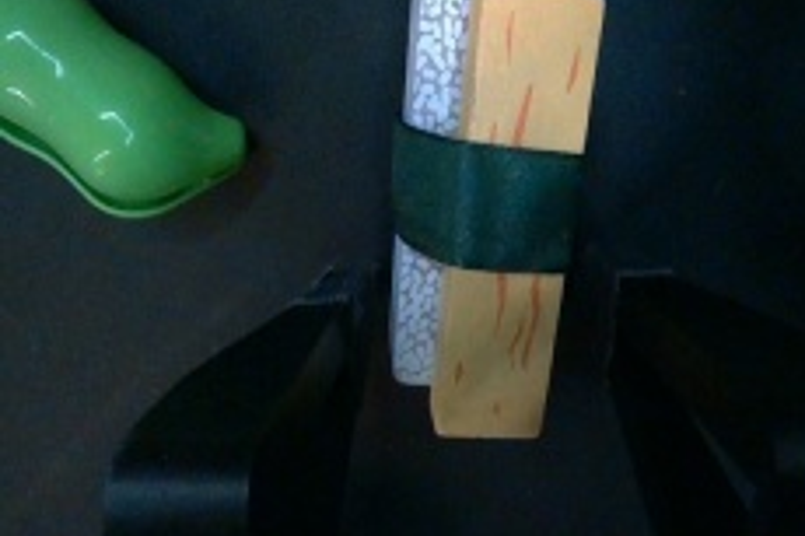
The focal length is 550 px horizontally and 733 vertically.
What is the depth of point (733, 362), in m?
0.083
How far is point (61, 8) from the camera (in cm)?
12.0
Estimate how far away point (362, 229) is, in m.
0.152
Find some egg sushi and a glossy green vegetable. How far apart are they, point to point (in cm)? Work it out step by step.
Egg sushi: pixel (495, 197), depth ~ 11.7 cm
Glossy green vegetable: pixel (96, 92), depth ~ 11.9 cm
Gap across the image ~ 8.8 cm
Depth gap = 11.9 - 11.7 = 0.2 cm
Straight-line distance = sqrt(gap across the image**2 + depth gap**2) = sqrt(8.8**2 + 0.2**2) = 8.8 cm
